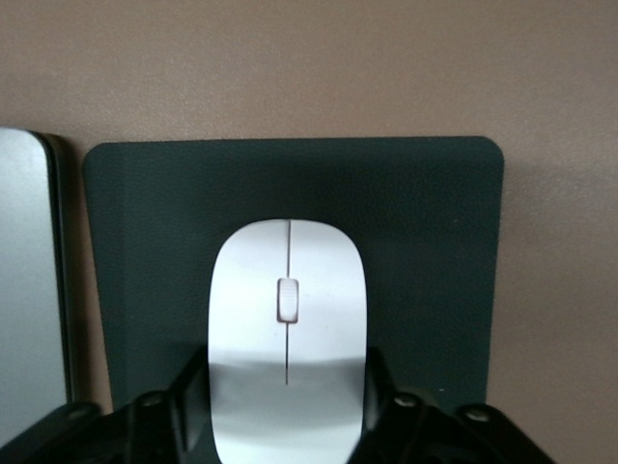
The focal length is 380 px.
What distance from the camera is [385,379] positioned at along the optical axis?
13.2 cm

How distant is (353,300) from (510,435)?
62 millimetres

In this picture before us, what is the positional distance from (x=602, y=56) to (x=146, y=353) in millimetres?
213

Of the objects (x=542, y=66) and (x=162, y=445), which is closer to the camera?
(x=162, y=445)

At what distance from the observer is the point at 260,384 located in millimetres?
139

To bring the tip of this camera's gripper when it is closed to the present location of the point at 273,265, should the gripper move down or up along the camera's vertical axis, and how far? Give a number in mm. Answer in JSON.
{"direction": "up", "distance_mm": 52}

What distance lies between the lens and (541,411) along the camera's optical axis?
6.50 inches

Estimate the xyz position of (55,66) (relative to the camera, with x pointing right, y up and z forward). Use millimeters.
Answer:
(-94, 62, 136)

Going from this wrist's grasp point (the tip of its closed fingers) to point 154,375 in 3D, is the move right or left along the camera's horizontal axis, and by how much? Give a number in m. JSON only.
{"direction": "left", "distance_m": 0.056}

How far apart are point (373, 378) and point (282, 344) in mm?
35

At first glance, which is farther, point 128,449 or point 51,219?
point 51,219

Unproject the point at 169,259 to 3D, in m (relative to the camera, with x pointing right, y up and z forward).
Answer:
(-0.057, -0.009, 0.148)

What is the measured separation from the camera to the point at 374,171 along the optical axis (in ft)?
0.47

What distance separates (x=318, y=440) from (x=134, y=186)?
12.2 cm

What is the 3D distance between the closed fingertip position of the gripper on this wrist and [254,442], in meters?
0.03

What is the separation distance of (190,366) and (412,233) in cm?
10.0

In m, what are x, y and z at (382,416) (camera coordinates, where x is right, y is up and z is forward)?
(0.020, -0.052, 0.108)

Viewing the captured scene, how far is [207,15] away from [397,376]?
16.0 centimetres

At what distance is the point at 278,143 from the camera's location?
0.465 ft

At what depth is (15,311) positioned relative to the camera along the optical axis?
0.465ft

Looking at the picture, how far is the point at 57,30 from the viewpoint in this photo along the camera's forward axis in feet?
0.44

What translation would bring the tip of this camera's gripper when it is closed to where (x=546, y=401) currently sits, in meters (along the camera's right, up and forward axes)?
(0.114, -0.011, 0.000)

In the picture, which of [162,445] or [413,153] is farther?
[413,153]

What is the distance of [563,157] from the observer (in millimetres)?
146

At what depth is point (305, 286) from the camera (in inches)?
5.37
